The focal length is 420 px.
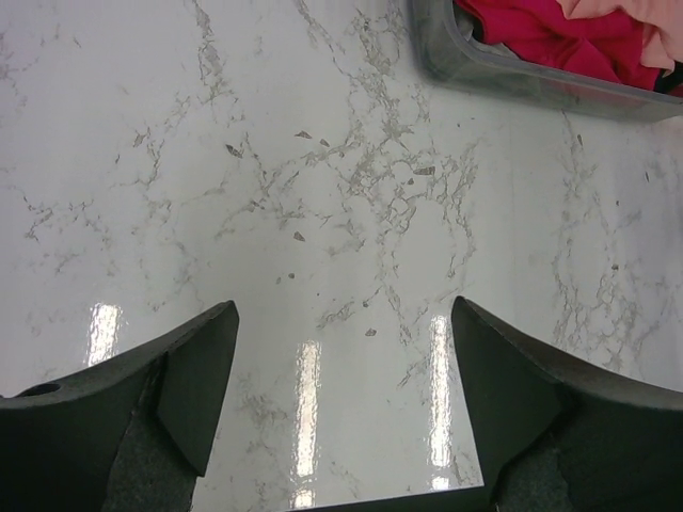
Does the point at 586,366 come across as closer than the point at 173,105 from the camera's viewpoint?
Yes

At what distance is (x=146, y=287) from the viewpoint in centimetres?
30.4

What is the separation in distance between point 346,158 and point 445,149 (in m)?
0.11

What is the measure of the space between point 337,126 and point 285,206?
0.306 ft

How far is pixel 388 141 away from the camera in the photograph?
0.40m

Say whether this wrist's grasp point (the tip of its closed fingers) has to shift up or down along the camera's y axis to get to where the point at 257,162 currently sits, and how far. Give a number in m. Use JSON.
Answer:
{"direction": "up", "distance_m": 0.098}

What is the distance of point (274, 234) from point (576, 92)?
1.183 ft

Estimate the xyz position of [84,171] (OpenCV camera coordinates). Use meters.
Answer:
(-0.189, -0.062, 0.298)

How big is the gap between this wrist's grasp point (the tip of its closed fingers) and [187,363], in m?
0.06

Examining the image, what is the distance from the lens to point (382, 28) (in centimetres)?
41.8

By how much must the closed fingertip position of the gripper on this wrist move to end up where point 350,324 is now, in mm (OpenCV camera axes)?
(5, 39, 212)

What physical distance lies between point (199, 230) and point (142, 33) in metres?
0.16

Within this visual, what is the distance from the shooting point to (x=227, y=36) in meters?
0.35

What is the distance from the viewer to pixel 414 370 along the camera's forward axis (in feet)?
1.24

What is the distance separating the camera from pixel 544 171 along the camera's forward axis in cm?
47.9

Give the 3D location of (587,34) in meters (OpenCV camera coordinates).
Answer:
(0.258, -0.240, 0.444)

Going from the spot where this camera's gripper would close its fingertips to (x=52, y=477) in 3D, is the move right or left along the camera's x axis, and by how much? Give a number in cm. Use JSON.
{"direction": "left", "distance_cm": 4.0}

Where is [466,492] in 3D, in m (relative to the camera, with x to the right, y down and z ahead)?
(0.111, 0.218, 0.385)

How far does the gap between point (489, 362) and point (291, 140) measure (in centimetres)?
29.7

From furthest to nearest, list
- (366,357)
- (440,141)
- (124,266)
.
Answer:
(440,141) > (366,357) > (124,266)

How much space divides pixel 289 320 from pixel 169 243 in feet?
0.36

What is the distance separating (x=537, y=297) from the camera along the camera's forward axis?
0.45 m

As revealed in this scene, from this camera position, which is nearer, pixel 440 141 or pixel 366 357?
pixel 366 357

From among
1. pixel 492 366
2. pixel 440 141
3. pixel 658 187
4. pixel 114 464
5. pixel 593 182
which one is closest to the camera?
pixel 114 464

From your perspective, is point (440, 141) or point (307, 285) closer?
point (307, 285)

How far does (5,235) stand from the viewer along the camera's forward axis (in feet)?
0.90

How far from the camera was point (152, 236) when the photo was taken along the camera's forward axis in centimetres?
30.9
